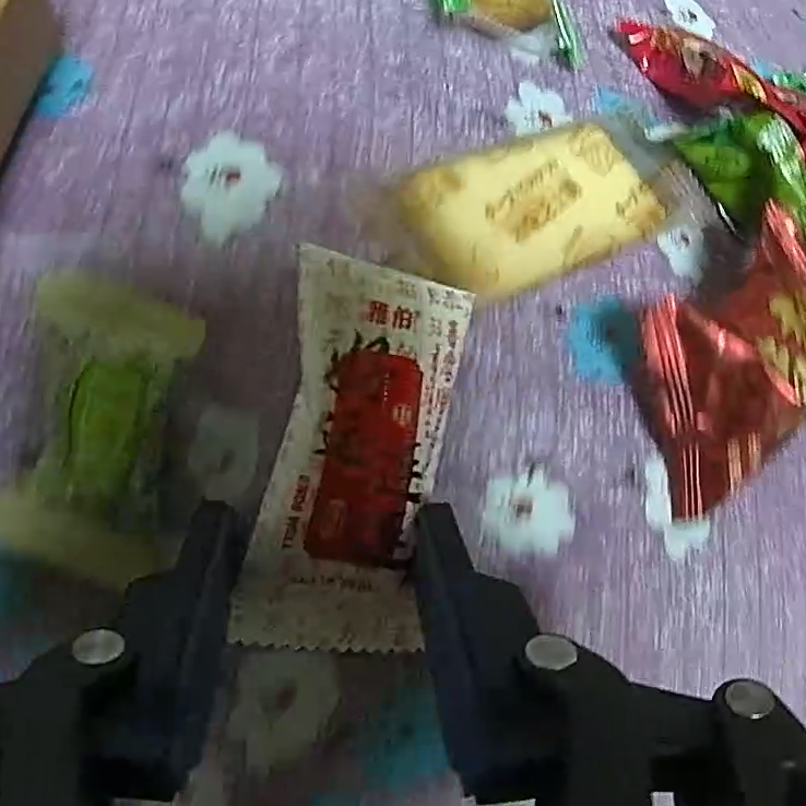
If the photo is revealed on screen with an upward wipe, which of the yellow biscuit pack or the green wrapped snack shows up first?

the green wrapped snack

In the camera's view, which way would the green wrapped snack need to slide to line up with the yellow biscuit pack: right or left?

right

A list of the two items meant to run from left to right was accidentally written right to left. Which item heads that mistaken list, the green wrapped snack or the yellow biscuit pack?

the yellow biscuit pack

